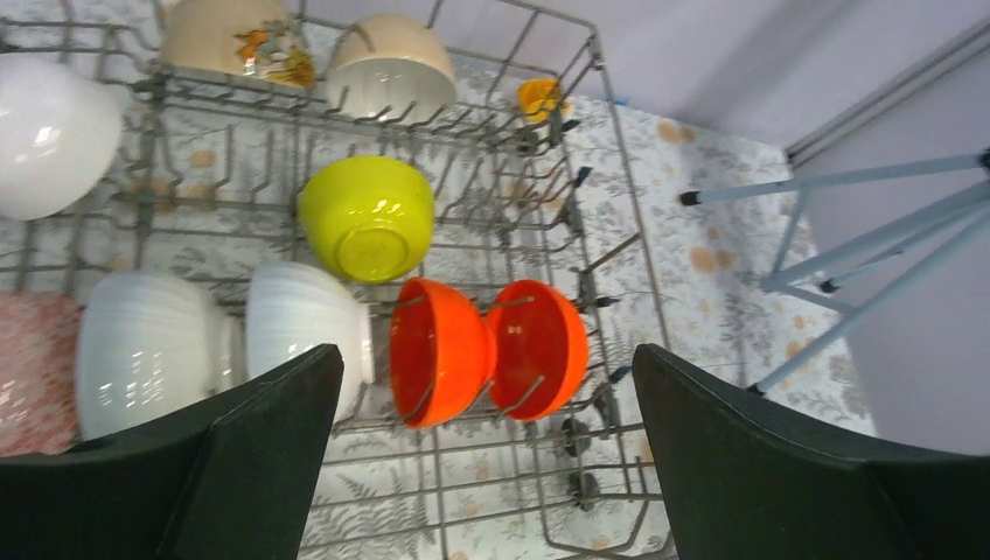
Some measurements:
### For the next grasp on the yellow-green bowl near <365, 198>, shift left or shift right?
left

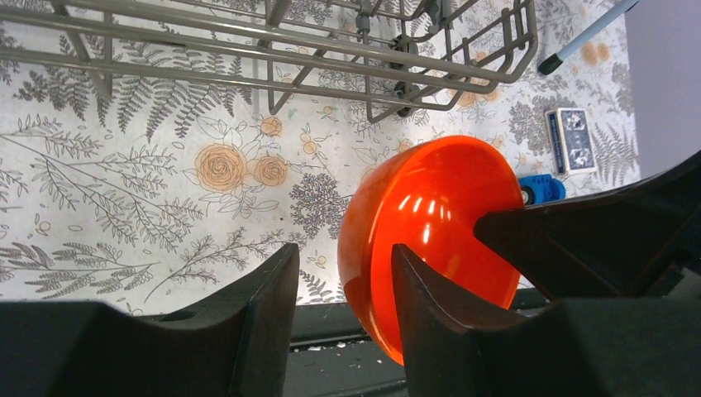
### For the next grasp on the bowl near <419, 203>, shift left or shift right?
right

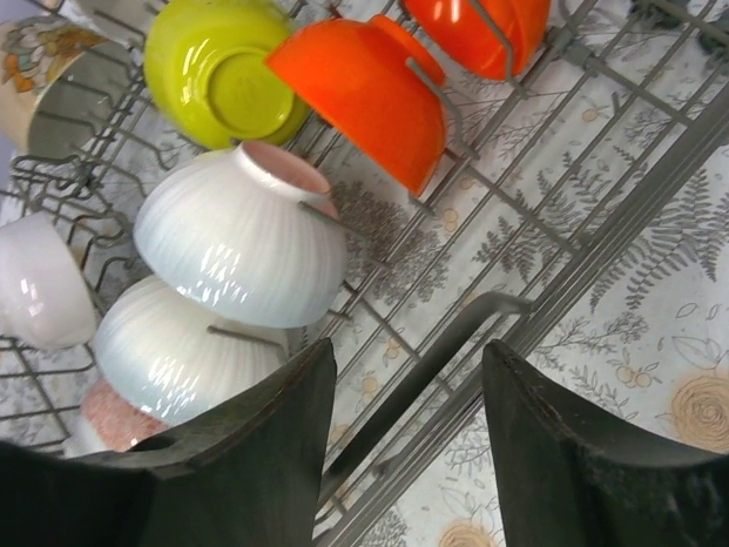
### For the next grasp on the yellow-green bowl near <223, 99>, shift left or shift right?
left

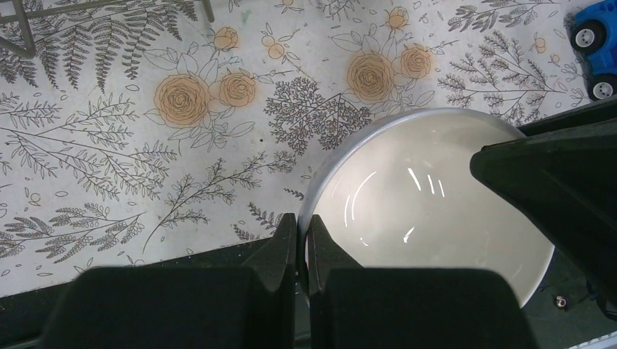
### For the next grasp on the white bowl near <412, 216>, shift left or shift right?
right

